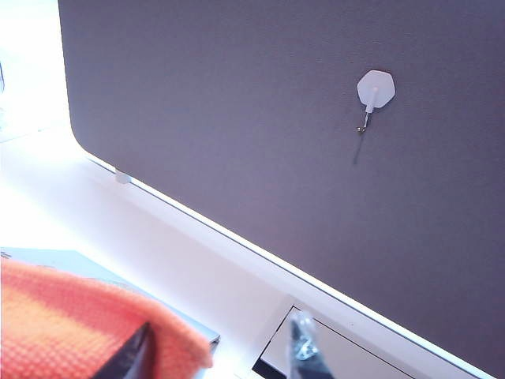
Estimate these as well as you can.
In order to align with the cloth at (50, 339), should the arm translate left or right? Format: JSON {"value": "left"}
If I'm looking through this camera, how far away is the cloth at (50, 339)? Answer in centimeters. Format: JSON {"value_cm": 9.9}
